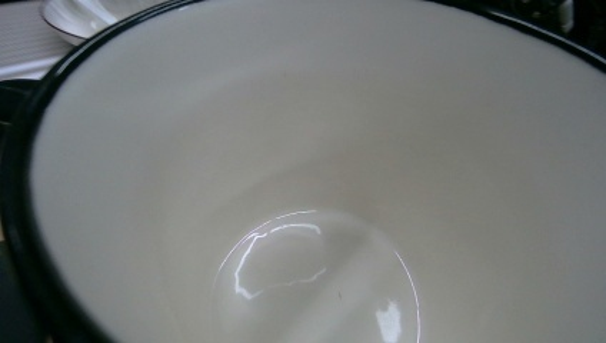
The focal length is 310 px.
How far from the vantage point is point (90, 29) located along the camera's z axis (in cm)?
32.5
